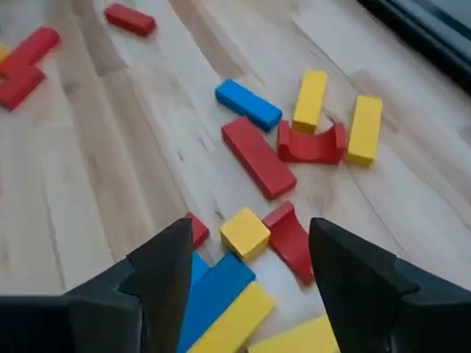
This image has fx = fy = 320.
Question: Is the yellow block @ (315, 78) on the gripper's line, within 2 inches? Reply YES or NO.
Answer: NO

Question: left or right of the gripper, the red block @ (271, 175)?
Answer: To center on the red block @ (271, 175), the arm must translate right.

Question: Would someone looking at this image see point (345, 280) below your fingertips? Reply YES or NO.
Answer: YES.

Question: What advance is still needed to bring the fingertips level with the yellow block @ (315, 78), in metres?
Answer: Along where the gripper points, the separation between its tips and the yellow block @ (315, 78) is 0.267 metres.

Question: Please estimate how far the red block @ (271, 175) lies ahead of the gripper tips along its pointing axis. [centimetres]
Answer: The approach-axis offset between the TCP and the red block @ (271, 175) is 18.0 centimetres.

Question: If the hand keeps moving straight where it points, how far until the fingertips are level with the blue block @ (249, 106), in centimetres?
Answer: In the gripper's forward direction, the gap from the tips to the blue block @ (249, 106) measures 24.3 centimetres.

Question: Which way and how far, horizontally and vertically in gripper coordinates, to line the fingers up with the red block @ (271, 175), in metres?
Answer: To center the red block @ (271, 175) on the tool axis, the gripper moves 0.035 metres right and 0.045 metres down.

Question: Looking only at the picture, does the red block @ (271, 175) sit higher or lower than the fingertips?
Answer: In the picture, the red block @ (271, 175) appears higher than the fingertips.

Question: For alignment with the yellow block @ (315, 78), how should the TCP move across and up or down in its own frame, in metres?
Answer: In the end effector's frame, pointing the fingers straight at the yellow block @ (315, 78) calls for a shift of 0.092 metres right and 0.035 metres up.

